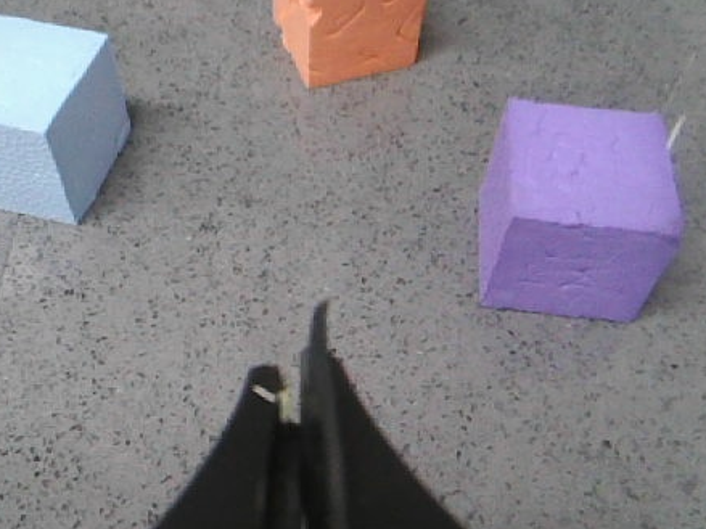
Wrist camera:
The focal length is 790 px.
**Give me the depth of the surface at (642, 489).**
28.8 cm

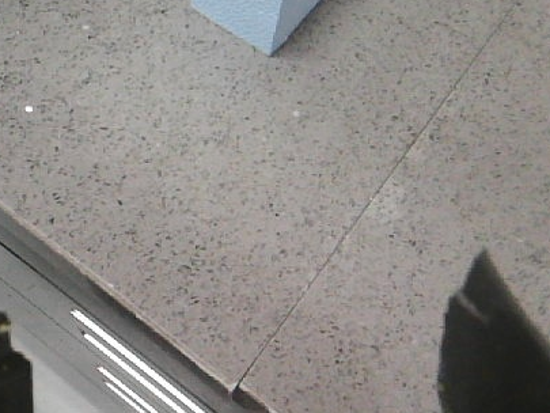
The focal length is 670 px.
**Give me the depth of the surface at (431, 177).**
37.1 cm

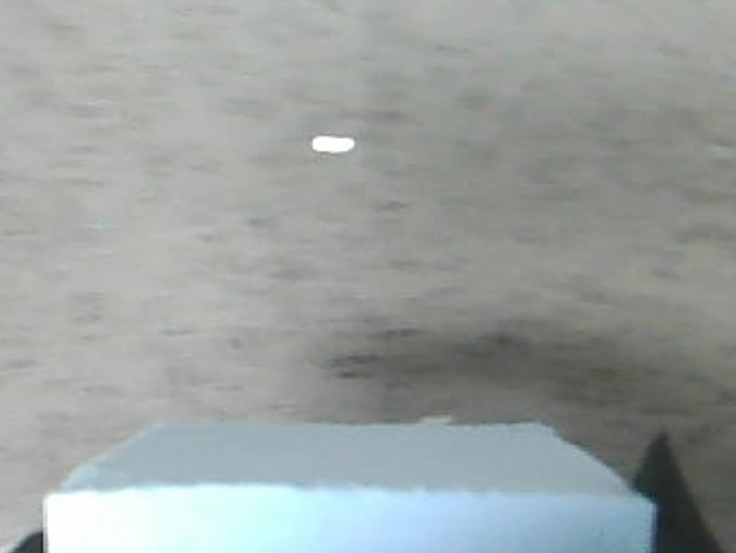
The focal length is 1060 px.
**Give me the depth of the surface at (171, 394).**
22.2 cm

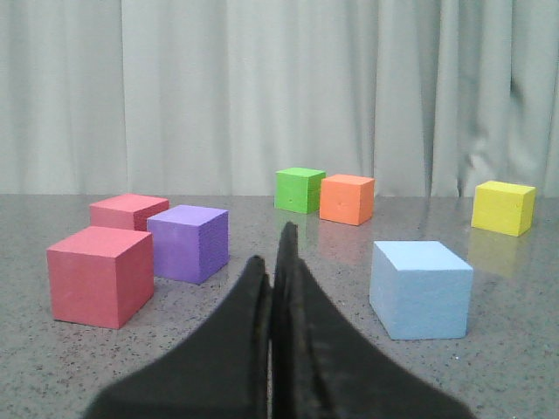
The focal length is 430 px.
**Give me the depth of the surface at (307, 39).**
72.5 cm

